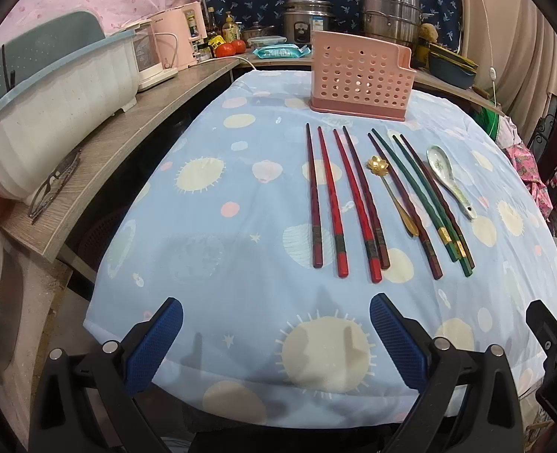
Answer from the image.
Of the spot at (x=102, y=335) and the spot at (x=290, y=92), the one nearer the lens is the spot at (x=102, y=335).
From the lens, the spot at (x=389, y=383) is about 12.1cm away.
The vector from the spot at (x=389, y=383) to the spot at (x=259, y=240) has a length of 16.2cm.
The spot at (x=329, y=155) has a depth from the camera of 28.1cm.
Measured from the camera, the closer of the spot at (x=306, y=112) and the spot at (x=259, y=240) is the spot at (x=259, y=240).
